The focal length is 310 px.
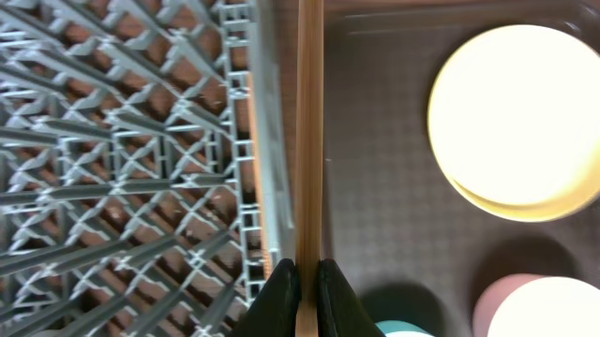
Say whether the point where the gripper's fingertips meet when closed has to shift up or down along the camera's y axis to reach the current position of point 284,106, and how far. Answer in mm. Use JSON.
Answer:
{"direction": "up", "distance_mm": 96}

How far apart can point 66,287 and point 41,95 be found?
18.6 cm

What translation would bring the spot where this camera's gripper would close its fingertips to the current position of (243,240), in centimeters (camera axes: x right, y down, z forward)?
(-5.5, 3.3, 19.1)

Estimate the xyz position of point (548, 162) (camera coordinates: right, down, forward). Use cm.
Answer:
(24.3, -0.6, 29.7)

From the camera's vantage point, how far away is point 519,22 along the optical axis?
0.990ft

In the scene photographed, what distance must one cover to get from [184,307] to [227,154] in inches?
5.99

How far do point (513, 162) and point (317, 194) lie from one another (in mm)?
294

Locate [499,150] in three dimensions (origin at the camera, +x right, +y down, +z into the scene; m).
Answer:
(0.195, -0.019, 0.299)

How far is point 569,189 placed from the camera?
0.951 ft

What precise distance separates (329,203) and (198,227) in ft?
0.426

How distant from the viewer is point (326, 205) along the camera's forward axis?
0.985 ft

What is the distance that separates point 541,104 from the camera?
29.9 cm

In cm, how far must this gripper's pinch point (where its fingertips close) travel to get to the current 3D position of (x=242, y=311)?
22.9

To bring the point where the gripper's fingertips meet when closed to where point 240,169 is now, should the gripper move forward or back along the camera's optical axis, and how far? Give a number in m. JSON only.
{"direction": "forward", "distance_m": 0.197}

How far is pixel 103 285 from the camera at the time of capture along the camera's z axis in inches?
11.23

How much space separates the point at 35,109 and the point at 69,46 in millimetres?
70

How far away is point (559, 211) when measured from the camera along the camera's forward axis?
11.15 inches

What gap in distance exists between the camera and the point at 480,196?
0.976 ft

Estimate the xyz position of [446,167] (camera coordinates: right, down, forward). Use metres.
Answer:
(0.140, -0.002, 0.295)

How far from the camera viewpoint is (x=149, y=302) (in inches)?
11.70

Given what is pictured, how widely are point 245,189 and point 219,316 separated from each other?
4.84 inches

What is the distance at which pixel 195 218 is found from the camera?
0.294 m
